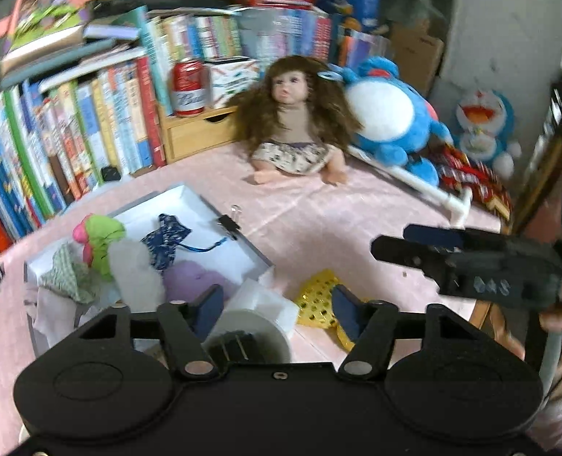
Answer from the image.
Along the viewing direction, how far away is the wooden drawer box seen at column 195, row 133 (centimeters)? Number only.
51.0
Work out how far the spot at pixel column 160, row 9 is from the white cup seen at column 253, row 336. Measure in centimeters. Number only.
55.7
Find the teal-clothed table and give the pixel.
Not visible.
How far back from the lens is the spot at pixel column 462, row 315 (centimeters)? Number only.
29.0
